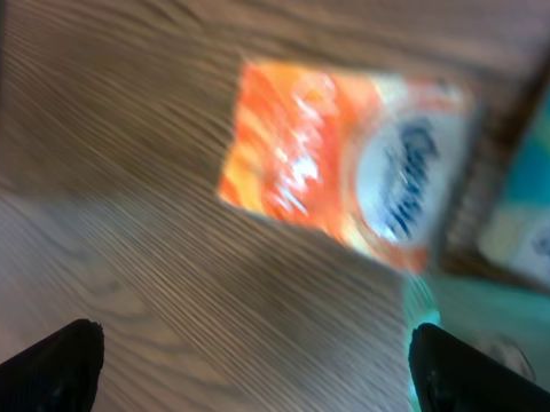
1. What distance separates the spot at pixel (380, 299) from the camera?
13.5 cm
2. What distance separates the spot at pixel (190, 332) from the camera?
18.7 cm
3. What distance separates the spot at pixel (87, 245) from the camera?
23.0 cm
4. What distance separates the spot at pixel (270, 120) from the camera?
12.0 cm
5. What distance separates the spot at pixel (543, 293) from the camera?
10.5 cm
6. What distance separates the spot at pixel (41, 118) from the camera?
24.7 cm
